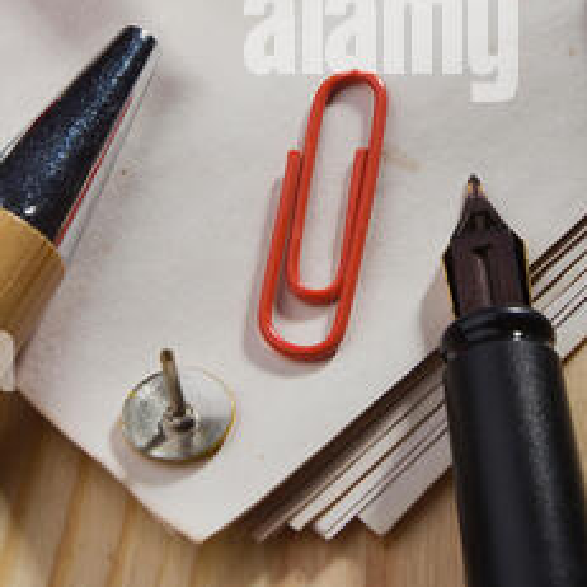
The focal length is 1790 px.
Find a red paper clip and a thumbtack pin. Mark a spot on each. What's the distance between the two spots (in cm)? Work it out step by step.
Red paper clip: pixel (298, 214), depth: about 15.5 cm
Thumbtack pin: pixel (179, 415), depth: about 14.3 cm
Offset across the image: about 1.8 cm
Depth offset = 15.5 - 14.3 = 1.2 cm
Straight-line distance = sqrt(offset across the image^2 + depth offset^2) = sqrt(1.8^2 + 1.2^2) = 2.2 cm
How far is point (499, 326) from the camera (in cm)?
13.5
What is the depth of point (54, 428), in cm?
14.7
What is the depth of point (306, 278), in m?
0.152
